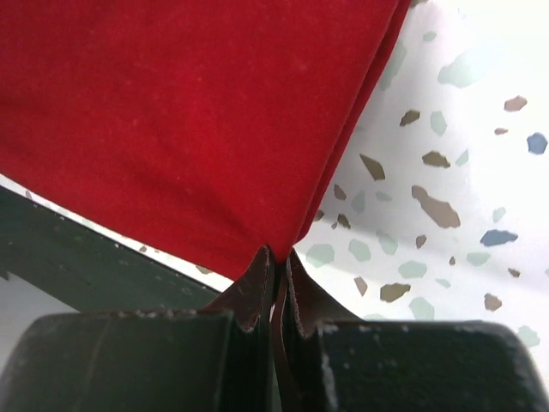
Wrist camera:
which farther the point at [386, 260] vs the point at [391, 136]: the point at [386, 260]
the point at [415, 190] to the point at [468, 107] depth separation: 0.024m
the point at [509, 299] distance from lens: 0.181m
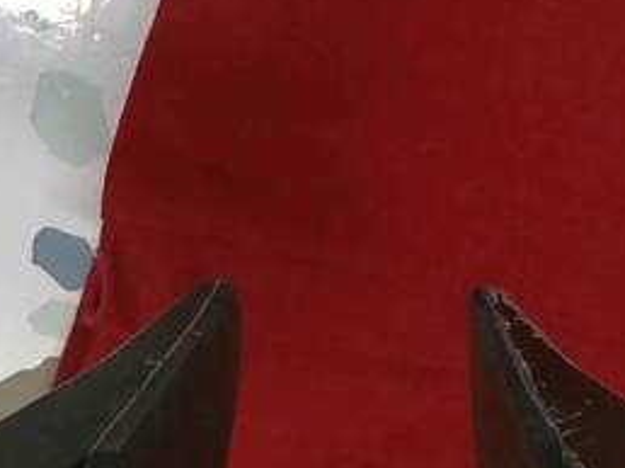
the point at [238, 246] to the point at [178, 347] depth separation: 0.080m
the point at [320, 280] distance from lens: 0.199m
